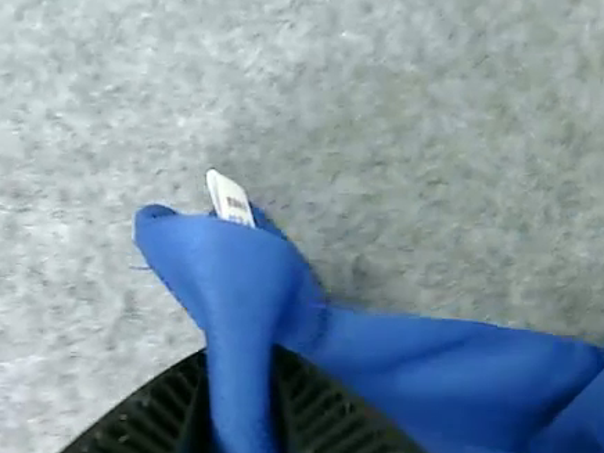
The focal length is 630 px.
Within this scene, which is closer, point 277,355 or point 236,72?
point 277,355

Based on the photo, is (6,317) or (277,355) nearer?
(277,355)

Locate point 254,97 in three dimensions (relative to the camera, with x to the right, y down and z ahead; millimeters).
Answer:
(-13, -35, 175)

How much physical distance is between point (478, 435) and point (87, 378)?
0.359 ft

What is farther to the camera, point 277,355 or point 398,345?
point 398,345

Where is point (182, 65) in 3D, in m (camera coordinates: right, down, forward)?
(-0.033, -0.044, 0.173)

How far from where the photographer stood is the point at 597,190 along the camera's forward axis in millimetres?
183

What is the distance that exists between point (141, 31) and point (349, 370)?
10.5 cm

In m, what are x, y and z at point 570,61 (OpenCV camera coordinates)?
(0.073, -0.045, 0.179)

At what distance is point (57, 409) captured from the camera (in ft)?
0.59

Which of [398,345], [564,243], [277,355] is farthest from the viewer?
[564,243]

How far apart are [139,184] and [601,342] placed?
0.14 m

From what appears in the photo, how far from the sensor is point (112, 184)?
0.574ft

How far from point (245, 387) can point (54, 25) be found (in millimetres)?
113

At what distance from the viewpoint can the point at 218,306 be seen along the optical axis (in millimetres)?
122

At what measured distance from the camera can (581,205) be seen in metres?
0.18

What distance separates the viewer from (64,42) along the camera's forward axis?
0.17 metres

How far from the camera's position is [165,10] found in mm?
171

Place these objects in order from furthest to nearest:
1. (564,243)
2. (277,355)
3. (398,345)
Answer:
1. (564,243)
2. (398,345)
3. (277,355)

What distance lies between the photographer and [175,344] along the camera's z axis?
180 millimetres

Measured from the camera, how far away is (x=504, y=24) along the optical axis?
0.581 feet

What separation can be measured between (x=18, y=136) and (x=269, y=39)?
0.243ft

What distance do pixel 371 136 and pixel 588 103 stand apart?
6.0 cm
